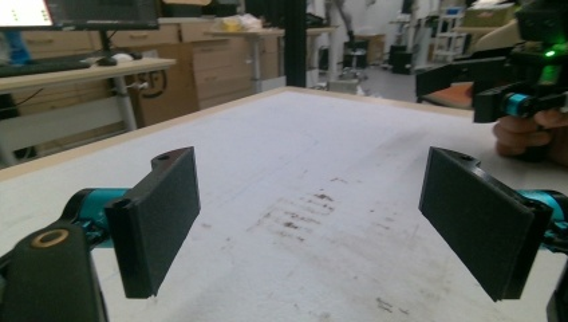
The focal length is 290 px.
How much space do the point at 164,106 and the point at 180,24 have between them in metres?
0.705

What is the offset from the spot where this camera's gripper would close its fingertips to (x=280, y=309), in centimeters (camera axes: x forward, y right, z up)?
(3.7, -1.1, -6.9)

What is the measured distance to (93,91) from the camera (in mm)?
1815

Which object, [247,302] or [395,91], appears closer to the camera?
[247,302]

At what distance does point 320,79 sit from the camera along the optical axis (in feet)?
11.361

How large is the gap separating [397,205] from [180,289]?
166mm

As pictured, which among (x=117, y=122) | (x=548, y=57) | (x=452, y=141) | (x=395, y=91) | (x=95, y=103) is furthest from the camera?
(x=395, y=91)

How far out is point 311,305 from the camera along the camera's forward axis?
0.152m

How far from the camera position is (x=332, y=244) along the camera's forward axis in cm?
19.2

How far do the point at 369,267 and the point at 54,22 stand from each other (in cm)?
161.3

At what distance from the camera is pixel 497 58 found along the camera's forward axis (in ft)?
0.927

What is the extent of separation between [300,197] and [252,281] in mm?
91

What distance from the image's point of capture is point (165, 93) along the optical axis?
2205 mm

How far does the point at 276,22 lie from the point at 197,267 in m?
2.708

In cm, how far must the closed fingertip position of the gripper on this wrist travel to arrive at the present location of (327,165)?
18.5

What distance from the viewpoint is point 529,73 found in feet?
0.836

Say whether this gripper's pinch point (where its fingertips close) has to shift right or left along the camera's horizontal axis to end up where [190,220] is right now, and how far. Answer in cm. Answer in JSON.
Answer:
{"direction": "left", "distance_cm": 4.2}

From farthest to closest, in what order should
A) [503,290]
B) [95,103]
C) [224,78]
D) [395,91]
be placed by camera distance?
[395,91]
[224,78]
[95,103]
[503,290]

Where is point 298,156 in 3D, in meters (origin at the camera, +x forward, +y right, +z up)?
(0.316, 0.015, 0.005)

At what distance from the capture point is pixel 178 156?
0.311ft

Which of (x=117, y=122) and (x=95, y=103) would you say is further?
(x=117, y=122)

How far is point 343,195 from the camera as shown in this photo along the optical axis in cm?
24.6

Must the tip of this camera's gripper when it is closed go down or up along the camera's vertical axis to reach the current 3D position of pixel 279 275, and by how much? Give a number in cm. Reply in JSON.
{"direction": "down", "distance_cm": 6.0}

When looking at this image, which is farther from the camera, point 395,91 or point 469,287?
point 395,91

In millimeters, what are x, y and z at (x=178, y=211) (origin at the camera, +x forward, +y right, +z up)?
(90, -33, -16)

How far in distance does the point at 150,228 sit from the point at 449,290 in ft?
0.527

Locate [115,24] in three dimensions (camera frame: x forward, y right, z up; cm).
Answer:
(140.4, -82.0, 66.2)
